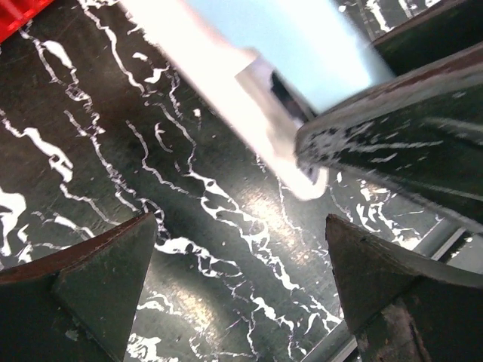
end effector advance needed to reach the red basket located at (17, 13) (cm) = 14.6
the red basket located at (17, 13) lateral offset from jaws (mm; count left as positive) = 161
